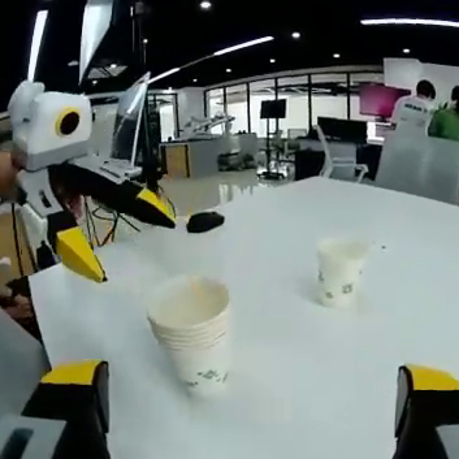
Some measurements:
If the robot finishes with the cup and moves on to the black mouse, is its sideways motion in the image to the right or left?
(A) right
(B) left
Answer: (B) left
In the camera's image, would moving the cup straight to the right head it toward the black mouse?
(A) no
(B) yes
Answer: (A) no
If the two objects were slid sideways until they lined up along the camera's line of sight, which would be blocked from view, the black mouse or the cup?
(A) the cup
(B) the black mouse
Answer: (B) the black mouse
Relative to the black mouse, does the cup belong to the foreground or the background of the shot?
(A) the foreground
(B) the background
Answer: (A) the foreground
